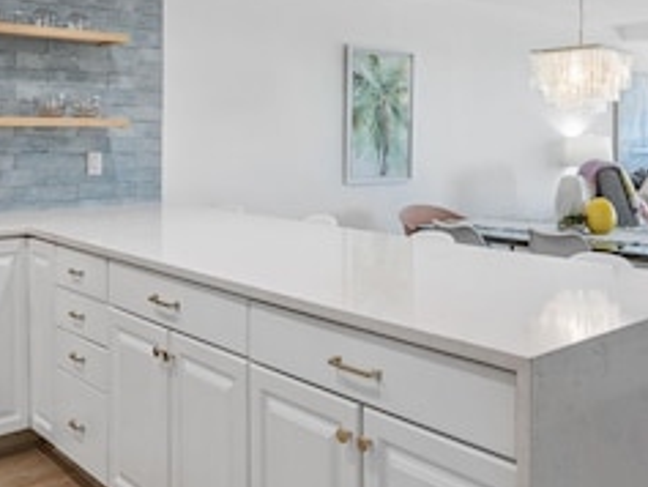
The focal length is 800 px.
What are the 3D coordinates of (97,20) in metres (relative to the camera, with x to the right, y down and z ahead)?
(-1.13, -1.13, 4.03)

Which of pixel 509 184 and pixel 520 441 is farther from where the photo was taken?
pixel 509 184

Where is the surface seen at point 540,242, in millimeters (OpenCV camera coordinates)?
(1140, -19, 4152)

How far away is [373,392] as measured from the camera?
1658mm

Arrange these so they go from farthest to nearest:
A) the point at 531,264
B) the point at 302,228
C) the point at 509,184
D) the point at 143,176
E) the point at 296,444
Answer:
the point at 509,184, the point at 143,176, the point at 302,228, the point at 531,264, the point at 296,444

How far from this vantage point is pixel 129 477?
2625 mm

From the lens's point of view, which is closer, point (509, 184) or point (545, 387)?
point (545, 387)

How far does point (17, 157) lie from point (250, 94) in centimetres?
138

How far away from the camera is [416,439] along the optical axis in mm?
1570

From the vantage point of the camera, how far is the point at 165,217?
3.48 meters

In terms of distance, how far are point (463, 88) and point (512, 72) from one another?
2.20 ft

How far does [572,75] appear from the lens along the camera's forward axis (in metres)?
4.95

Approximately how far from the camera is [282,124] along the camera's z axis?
485cm

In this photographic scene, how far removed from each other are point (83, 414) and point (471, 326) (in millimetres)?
1812

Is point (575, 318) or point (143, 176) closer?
point (575, 318)

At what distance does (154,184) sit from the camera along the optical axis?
4289 mm

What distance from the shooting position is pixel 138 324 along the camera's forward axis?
2511 mm

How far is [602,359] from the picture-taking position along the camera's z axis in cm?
147

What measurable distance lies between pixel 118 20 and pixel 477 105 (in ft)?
9.92

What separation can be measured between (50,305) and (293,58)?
2.36 metres

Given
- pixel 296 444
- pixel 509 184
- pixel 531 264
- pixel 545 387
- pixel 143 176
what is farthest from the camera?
pixel 509 184

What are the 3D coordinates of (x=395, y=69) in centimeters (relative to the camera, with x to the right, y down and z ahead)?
(51, -122, 546)

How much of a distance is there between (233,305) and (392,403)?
23.3 inches
